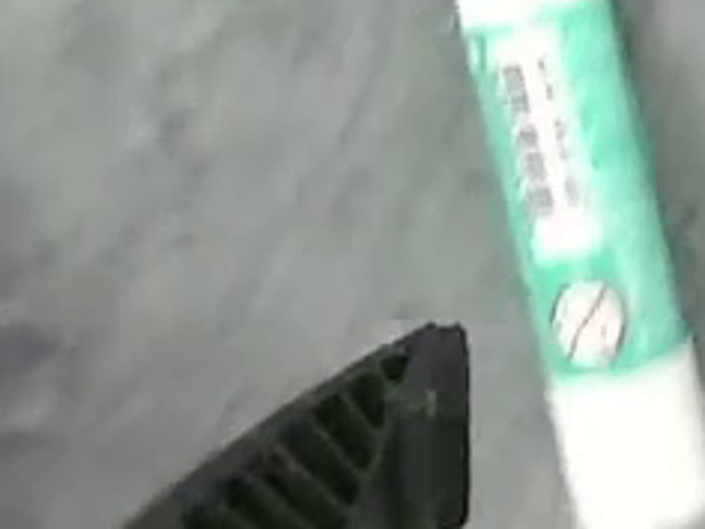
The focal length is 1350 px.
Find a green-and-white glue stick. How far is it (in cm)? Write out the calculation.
Location: (578, 213)
Endpoints: (513, 237), (658, 204)
Apparent size = √((658 − 513)² + (237 − 204)²) = 149 px
Real size ≈ 2.1 cm
Distance from the camera = focal length × real size / apparent size = 1350 × 2.1 / 149 = 19.0 cm
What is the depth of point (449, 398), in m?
0.121
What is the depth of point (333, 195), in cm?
19.4
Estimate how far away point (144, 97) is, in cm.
19.1
